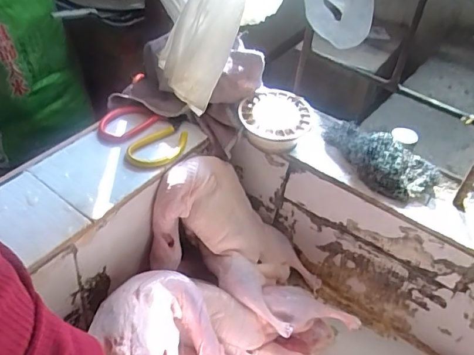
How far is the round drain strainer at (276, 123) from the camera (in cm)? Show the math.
Endpoints: (239, 120), (315, 120)
Physical size ≈ 10.1 cm
Size in the image = 315 − 239 = 76 px
Focal length ≈ 460 px
Distance from the camera = focal length × physical size ÷ size in the image = 460 × 10.1 ÷ 76 = 61.1 cm
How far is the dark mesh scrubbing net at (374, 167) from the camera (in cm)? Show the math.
Endpoints: (328, 123), (431, 198)
Physical size ≈ 16.1 cm
Size in the image = √((431 − 328)² + (198 − 123)²) = 127 px
Distance from the camera = focal length × physical size ÷ size in the image = 460 × 16.1 ÷ 127 = 58.3 cm
